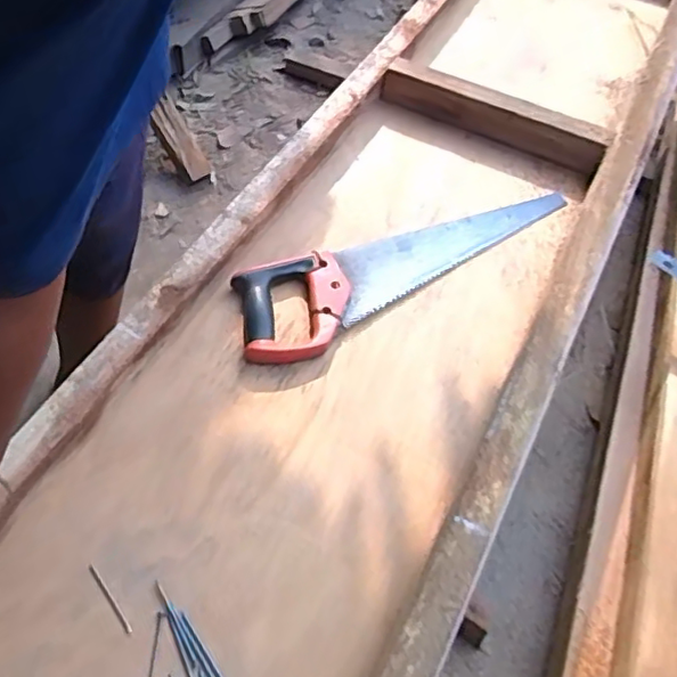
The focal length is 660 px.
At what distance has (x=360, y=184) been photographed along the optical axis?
37.22 inches

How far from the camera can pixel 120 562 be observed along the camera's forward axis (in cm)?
59.7

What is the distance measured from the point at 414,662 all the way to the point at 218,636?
6.41 inches

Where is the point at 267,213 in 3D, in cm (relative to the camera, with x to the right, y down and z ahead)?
(-9.1, -15.8, 82.1)

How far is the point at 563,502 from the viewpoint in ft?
3.454

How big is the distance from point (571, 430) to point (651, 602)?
348 mm

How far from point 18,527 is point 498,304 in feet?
1.926

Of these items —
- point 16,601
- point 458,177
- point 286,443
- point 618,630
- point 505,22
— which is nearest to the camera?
point 16,601

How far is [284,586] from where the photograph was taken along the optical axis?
24.27 inches

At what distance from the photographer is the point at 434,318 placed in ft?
2.682

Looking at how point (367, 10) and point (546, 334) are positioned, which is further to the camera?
point (367, 10)

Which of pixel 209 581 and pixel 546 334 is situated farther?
pixel 546 334

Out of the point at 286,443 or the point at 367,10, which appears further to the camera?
the point at 367,10

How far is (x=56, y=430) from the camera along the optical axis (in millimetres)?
599

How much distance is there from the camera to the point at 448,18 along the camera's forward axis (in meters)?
1.222

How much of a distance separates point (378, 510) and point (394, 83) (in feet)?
2.135

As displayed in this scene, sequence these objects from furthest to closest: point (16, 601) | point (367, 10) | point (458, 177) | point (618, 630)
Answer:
point (367, 10) > point (458, 177) > point (618, 630) > point (16, 601)

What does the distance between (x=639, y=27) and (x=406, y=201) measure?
64.2 centimetres

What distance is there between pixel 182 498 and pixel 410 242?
43.4 centimetres

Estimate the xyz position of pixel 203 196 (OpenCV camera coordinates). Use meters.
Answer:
(-0.284, -0.299, 1.348)

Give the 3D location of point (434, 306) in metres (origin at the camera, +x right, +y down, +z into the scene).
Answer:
(0.111, -0.042, 0.831)

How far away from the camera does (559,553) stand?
39.49 inches

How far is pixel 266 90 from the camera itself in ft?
5.262
